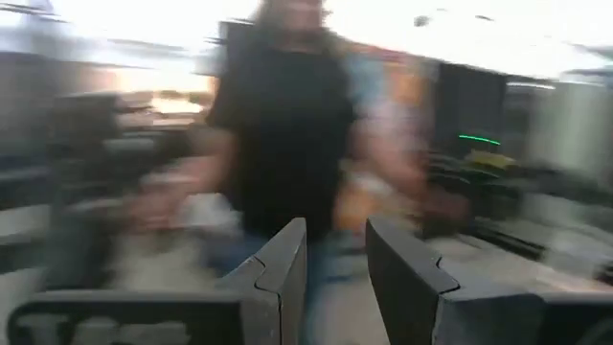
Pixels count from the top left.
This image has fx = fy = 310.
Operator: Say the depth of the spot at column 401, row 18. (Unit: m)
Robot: 2.691 metres
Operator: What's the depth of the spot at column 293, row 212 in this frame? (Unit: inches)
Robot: 28.1 inches
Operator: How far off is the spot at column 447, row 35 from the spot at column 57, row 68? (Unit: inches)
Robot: 119.3 inches
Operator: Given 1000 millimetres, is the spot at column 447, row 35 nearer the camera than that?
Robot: no
